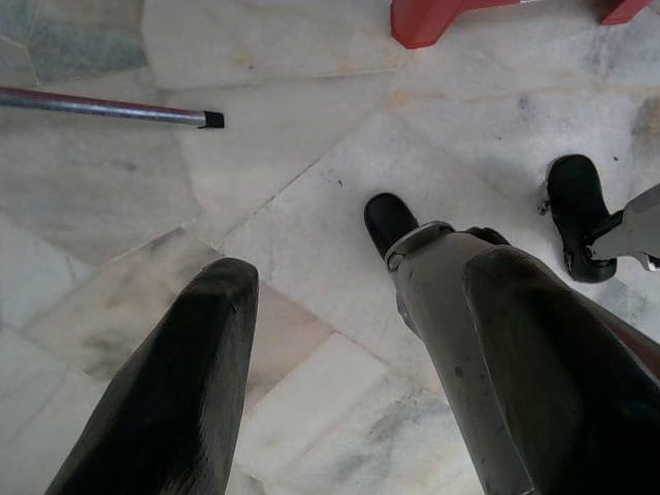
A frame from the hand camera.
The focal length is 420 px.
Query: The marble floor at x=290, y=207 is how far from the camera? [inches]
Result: 24.5 inches.
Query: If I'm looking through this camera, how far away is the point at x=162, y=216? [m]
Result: 0.626 metres.
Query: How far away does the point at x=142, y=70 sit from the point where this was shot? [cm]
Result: 59.3 centimetres.
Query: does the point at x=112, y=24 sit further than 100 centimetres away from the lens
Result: No.
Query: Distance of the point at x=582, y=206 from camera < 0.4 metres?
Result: No.
